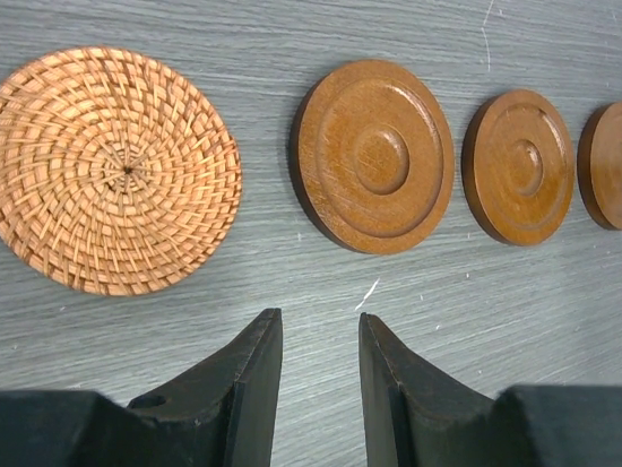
**Question:** How far to the side of the end effector does the woven coaster at pixel (106, 170) lie?
**Answer:** Left 0.092 meters

**Question:** What is the depth gap between the gripper fingertips and the woven coaster at pixel (106, 170), along the approach direction only?
**Answer:** 0.071 meters

